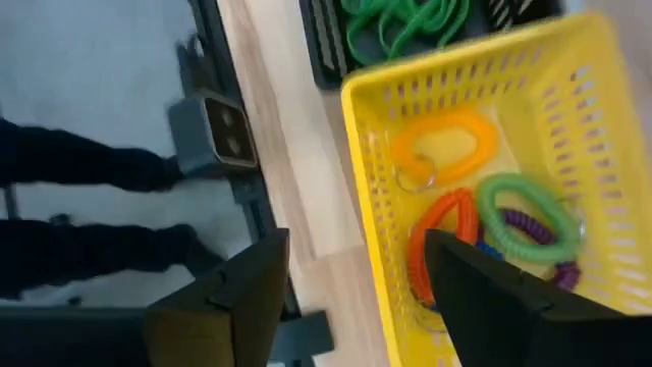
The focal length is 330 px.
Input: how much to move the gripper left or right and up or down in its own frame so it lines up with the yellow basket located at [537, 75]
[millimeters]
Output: Right 100mm, up 49mm
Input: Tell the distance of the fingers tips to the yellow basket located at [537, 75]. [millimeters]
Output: About 140mm
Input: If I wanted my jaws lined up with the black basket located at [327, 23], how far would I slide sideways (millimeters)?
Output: Left 10mm
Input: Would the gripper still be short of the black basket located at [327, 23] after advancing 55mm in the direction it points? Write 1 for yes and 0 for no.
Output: 1
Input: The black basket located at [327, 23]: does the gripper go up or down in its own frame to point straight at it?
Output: Up
